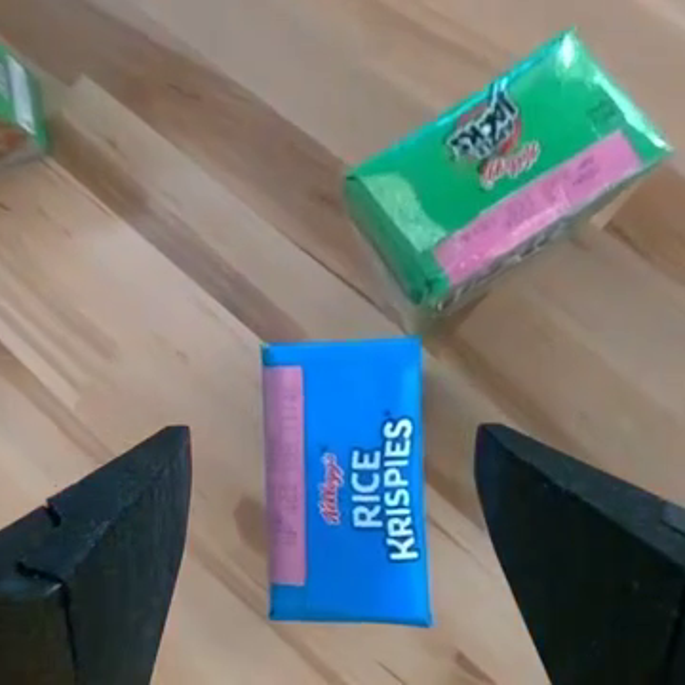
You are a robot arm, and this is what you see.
In image terms, the vertical direction the mid-table blue box at (347, 476) must move to reach the green box at (499, 172) is up.
If the robot picked up the mid-table blue box at (347, 476), it would carry it to the green box at (499, 172) by moving it to the right in the frame.
